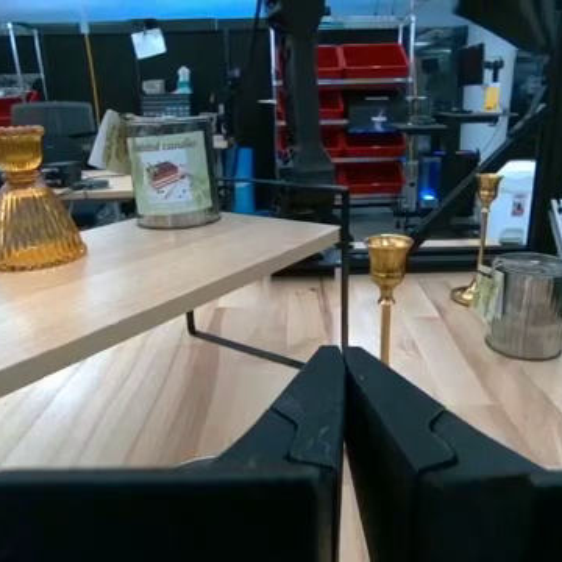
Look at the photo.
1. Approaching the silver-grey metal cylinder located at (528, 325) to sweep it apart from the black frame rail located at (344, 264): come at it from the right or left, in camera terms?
left
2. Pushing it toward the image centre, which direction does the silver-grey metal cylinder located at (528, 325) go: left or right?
left
